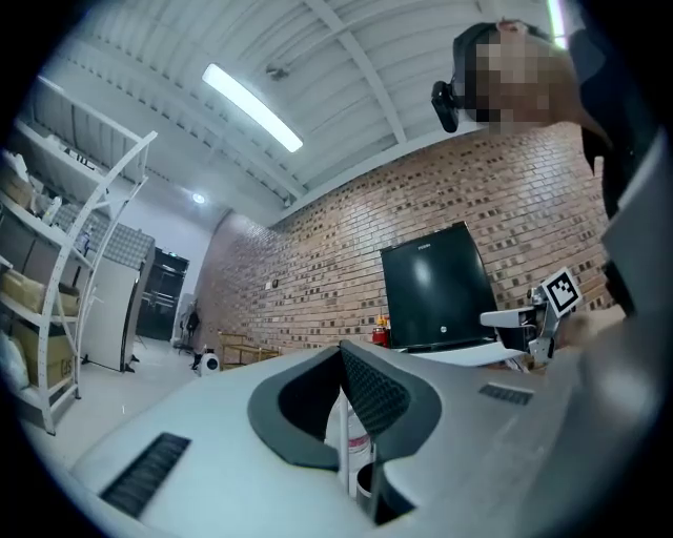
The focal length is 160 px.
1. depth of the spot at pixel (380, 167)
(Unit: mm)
Roughly 1550 millimeters.
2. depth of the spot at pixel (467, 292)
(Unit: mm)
Roughly 486 millimeters.
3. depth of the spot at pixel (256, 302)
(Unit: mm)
Roughly 1965 millimeters.
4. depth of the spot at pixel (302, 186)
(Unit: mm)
Roughly 2265 millimeters.
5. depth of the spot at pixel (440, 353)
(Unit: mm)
Roughly 457 millimeters.
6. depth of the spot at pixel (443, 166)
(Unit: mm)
Roughly 1128 millimeters.
